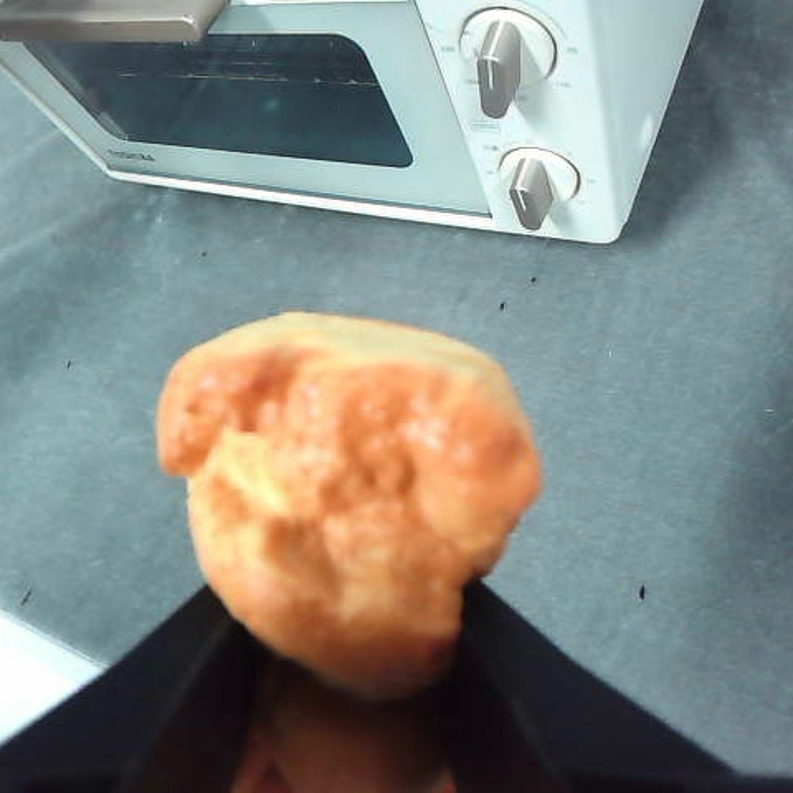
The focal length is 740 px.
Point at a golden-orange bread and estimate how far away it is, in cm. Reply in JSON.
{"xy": [357, 461], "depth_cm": 8.5}
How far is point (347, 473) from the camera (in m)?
0.085
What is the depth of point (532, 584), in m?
0.349
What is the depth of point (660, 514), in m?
0.339
